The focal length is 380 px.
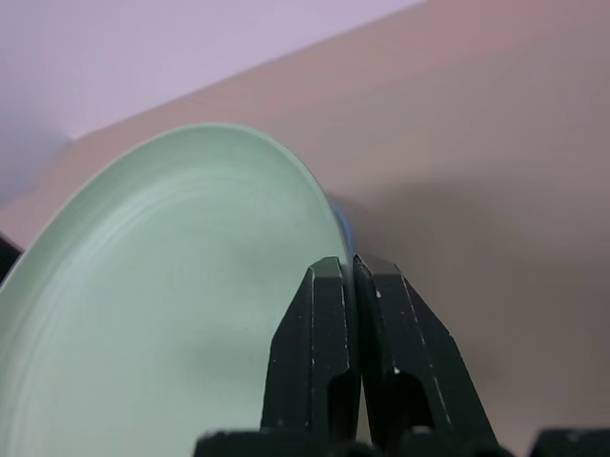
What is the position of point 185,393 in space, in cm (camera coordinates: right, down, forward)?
(-4.0, 5.8, 13.1)

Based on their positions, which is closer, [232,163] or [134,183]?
[232,163]

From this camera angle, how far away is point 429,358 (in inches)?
2.49

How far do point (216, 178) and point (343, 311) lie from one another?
0.110 metres

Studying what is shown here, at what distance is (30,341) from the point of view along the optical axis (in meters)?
0.184

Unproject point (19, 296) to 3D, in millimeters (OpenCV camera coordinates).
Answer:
(-143, 34, 189)

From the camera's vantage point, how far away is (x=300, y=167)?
0.430ft

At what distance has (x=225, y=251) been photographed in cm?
14.9

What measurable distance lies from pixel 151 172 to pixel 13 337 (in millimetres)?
108

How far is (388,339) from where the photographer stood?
0.216 ft

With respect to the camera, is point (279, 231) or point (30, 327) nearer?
point (279, 231)

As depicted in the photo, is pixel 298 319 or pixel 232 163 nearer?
pixel 298 319

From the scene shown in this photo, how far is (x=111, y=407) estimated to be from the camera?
0.488 feet

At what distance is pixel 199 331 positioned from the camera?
0.139 m

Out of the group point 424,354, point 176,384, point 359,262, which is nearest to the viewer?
point 424,354

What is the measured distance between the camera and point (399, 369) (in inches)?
2.41

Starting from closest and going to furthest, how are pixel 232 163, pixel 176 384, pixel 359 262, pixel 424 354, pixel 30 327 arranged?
pixel 424 354
pixel 359 262
pixel 176 384
pixel 232 163
pixel 30 327

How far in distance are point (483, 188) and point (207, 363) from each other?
210 millimetres

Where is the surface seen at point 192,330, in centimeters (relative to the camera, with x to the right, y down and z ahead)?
(-4.1, 3.8, 14.1)

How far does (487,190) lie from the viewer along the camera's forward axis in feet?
0.817

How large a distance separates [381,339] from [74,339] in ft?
0.557

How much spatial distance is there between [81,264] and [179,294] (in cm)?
7.9
